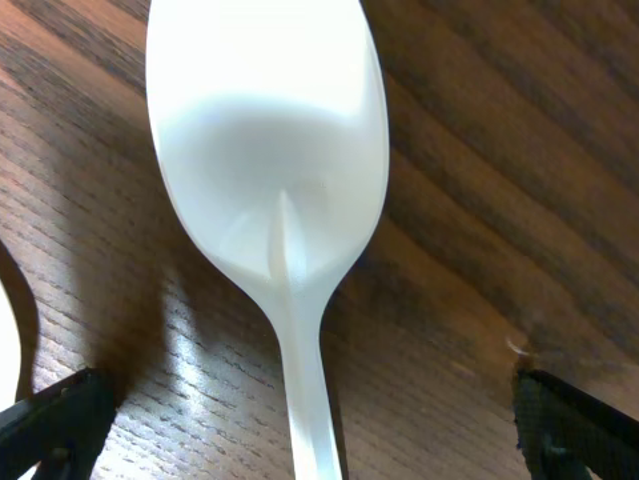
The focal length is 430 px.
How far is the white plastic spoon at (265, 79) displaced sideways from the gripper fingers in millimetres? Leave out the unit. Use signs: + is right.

-6

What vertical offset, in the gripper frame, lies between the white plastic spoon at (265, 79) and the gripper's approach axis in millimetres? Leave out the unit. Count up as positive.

65

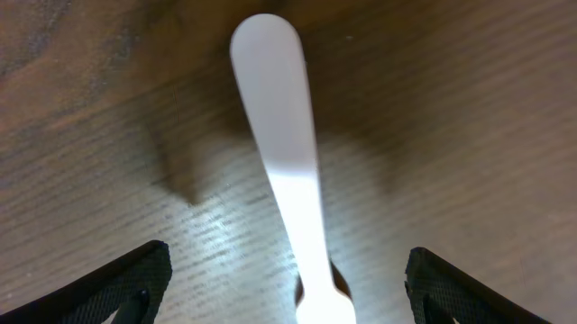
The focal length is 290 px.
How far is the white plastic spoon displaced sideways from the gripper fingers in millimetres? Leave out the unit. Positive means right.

-6

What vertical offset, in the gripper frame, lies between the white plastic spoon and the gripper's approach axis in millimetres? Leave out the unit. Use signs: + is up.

59

